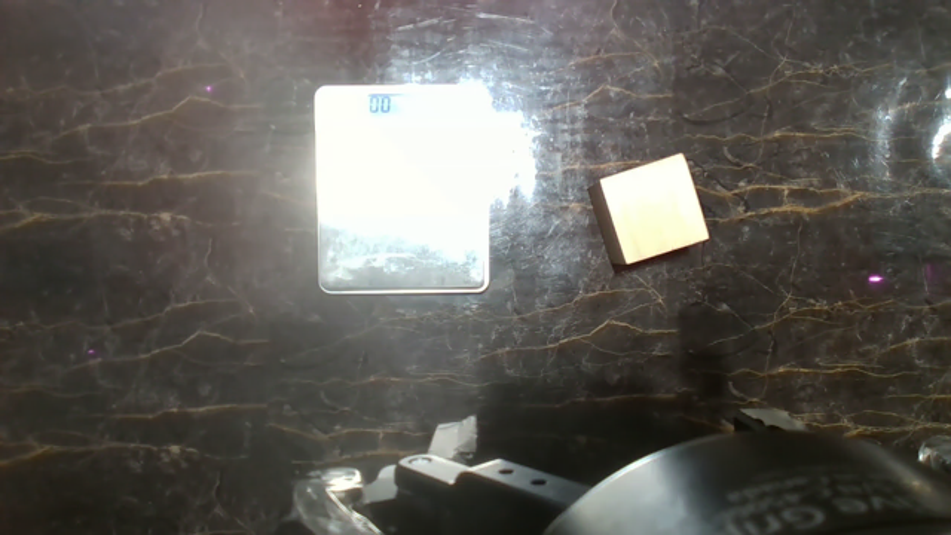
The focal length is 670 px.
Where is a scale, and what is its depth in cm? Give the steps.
Location: (413, 170)
Endpoints: (413, 85), (413, 292)
Size in pixels = 292 - 85 = 207 px
True size: about 12.7 cm
Distance = focal length * true size / size in pixels = 670 * 12.7 / 207 = 41.1 cm
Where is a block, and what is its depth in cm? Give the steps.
Location: (645, 201)
Endpoints: (634, 168), (662, 253)
Size in pixels = sqrt((662 - 634)^2 + (253 - 168)^2) = 89 px
True size: about 4.9 cm
Distance = focal length * true size / size in pixels = 670 * 4.9 / 89 = 36.9 cm
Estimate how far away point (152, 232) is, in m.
0.42
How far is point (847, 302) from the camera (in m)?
0.42
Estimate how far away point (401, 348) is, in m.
0.42
